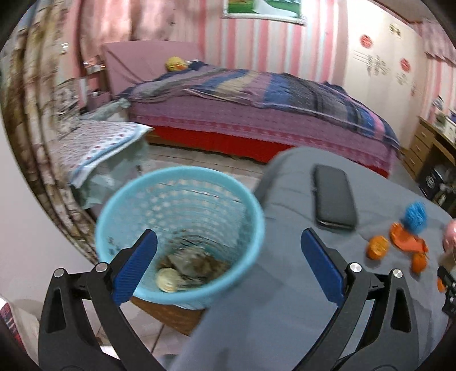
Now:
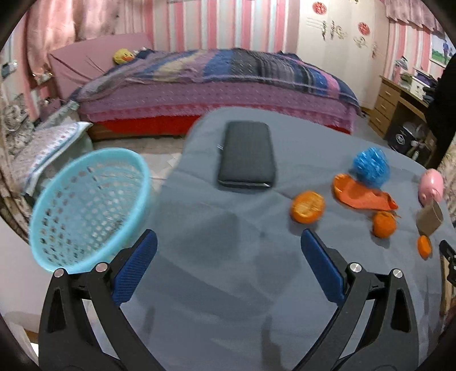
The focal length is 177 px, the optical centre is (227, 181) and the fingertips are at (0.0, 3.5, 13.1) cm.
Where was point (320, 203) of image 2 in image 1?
[385, 244]
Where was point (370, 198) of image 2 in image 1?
[412, 242]
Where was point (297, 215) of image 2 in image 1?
[372, 253]
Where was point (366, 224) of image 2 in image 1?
[407, 262]
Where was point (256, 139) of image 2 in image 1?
[340, 186]
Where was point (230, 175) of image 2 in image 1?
[326, 216]
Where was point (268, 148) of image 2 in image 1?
[349, 195]
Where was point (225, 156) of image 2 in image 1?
[320, 199]
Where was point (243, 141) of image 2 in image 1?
[331, 186]
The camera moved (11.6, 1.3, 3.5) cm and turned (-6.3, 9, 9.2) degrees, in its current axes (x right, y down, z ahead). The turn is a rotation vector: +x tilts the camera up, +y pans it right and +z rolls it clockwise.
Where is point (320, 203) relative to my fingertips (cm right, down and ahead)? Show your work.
In image 1: (385, 244)
Lens distortion: too large to triangulate
Estimated depth ≈ 18.4 cm
Right of the camera ≈ 10.7 cm
Down from the camera ≈ 2.5 cm
Offset = (right, down, depth) - fingertips = (10.7, 2.5, 18.4) - (0.0, 3.5, 13.1) = (10.7, -1.0, 5.3) cm
Between the fingers? no
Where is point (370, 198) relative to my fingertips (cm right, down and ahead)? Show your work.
In image 1: (412, 242)
Lens distortion: too large to triangulate
Estimated depth ≈ 20.2 cm
Right of the camera ≈ 21.7 cm
Down from the camera ≈ 2.5 cm
Offset = (right, down, depth) - fingertips = (21.7, 2.5, 20.2) - (0.0, 3.5, 13.1) = (21.7, -1.0, 7.1) cm
Between the fingers? no
